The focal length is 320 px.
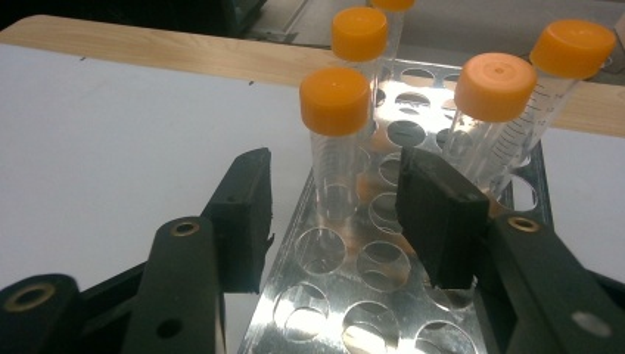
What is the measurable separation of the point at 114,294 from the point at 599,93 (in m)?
0.42

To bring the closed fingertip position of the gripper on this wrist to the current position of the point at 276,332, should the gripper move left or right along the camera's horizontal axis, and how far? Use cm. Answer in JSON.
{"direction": "left", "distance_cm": 2.1}

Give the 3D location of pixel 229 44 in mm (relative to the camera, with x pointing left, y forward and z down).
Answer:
(101, 390, -161)

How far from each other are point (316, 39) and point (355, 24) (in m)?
1.68

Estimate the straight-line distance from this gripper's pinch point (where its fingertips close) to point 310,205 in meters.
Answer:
0.03

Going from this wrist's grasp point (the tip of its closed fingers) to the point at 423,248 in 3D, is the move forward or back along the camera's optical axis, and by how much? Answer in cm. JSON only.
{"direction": "back", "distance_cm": 2.5}

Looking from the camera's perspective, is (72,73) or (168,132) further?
(72,73)

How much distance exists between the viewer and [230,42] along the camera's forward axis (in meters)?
0.39

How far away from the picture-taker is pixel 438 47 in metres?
1.56

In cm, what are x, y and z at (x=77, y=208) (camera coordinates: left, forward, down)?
(16.7, 22.7, 2.3)

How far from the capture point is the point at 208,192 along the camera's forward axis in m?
0.23

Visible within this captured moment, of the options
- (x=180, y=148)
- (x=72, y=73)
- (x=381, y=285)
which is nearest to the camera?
(x=381, y=285)

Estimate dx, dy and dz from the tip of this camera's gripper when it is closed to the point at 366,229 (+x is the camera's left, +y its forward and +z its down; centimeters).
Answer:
(-1.2, 1.3, 1.4)

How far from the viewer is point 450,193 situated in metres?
0.07

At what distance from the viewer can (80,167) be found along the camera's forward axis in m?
0.25

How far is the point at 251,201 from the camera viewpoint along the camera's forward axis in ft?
0.26

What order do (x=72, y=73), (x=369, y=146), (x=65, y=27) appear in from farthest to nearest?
(x=65, y=27), (x=72, y=73), (x=369, y=146)

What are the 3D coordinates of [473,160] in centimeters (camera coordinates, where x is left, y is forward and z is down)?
(-5.9, 11.7, -0.6)

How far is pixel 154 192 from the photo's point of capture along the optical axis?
0.23m

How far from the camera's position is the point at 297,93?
0.29 m

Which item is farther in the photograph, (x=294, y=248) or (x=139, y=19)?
(x=139, y=19)

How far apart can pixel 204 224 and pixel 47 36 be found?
511mm

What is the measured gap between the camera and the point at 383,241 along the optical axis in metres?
0.12

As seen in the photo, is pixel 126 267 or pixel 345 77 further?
pixel 126 267

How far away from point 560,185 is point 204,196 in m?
0.25

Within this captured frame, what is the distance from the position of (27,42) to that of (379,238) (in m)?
0.53

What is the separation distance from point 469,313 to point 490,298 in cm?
3.9
